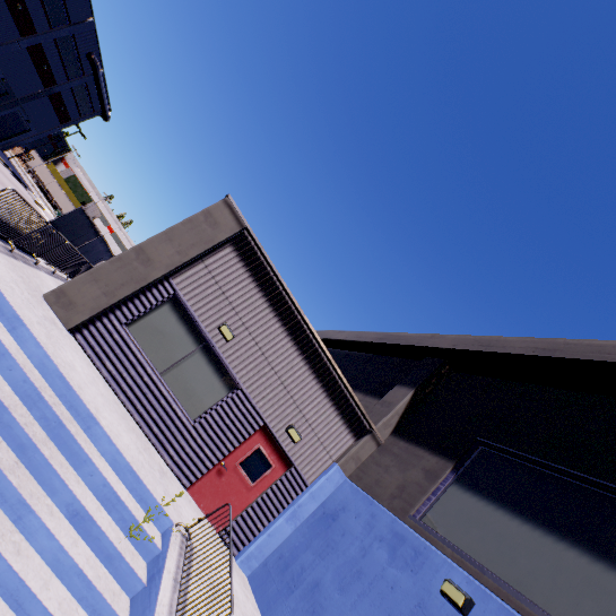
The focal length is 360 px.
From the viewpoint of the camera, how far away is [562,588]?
6.03 meters

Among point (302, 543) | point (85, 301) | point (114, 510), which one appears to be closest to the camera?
point (114, 510)

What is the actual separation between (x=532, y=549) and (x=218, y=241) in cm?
911

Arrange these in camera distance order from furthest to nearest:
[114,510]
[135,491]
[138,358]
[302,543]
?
[302,543]
[138,358]
[135,491]
[114,510]

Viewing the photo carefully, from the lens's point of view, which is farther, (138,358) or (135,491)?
(138,358)

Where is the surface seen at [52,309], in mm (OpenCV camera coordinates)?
(-5767, 10, 7900)

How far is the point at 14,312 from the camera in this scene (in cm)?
562

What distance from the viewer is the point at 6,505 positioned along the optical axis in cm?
435

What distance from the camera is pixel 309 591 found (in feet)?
26.8

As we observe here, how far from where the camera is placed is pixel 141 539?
19.1 feet

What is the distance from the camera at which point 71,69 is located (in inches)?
1526

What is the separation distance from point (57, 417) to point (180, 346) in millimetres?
3975

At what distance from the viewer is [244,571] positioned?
9.44 metres

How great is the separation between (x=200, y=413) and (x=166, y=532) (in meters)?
3.34

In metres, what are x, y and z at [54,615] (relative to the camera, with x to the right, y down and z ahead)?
(-2.86, 3.45, 4.13)

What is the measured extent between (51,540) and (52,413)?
1.71m

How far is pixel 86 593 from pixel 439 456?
785 cm

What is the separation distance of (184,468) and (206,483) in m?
0.73

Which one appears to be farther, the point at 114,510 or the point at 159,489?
the point at 159,489

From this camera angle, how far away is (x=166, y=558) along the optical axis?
569cm

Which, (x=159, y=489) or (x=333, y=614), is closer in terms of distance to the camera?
(x=159, y=489)

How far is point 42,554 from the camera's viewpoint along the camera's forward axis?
449 cm

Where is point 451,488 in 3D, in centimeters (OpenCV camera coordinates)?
(326, 412, 868)
